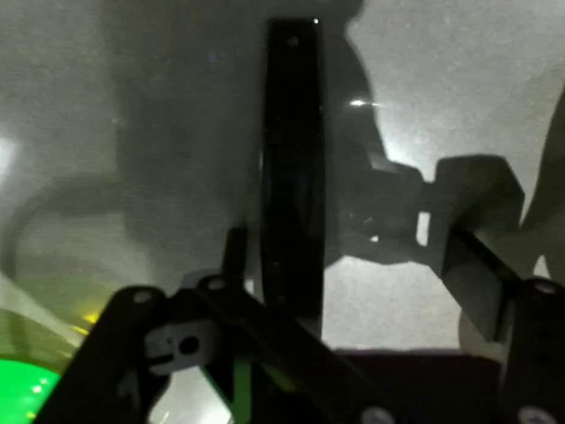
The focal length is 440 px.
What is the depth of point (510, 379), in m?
0.078
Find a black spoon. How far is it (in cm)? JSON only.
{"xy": [293, 158], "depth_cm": 13.9}
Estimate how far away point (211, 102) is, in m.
0.143
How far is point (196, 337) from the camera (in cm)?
11.3
